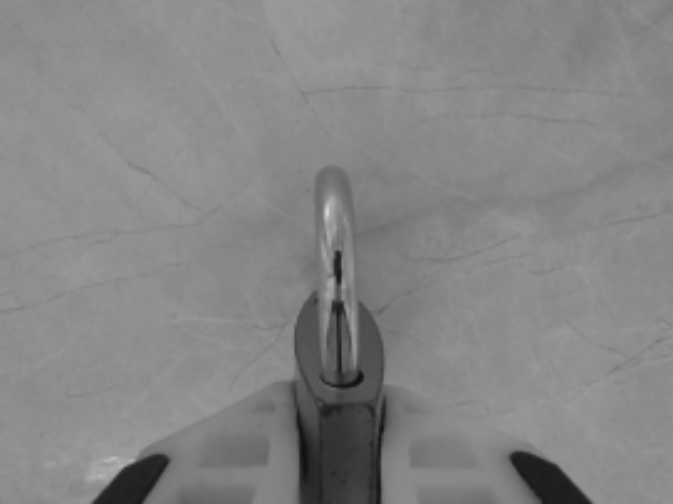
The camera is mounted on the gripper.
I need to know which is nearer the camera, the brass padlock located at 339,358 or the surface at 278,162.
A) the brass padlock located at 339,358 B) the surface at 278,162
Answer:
A
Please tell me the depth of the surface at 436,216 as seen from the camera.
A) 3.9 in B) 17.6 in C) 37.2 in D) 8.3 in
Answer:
A
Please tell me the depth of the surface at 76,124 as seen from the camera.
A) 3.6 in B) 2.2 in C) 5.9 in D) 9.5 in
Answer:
A
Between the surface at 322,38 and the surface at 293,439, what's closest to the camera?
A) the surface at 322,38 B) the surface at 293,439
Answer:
B
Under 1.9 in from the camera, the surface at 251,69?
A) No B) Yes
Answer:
A
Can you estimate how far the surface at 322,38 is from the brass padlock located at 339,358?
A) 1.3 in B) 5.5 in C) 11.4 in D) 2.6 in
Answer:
D
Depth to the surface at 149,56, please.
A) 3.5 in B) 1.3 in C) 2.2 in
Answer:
A
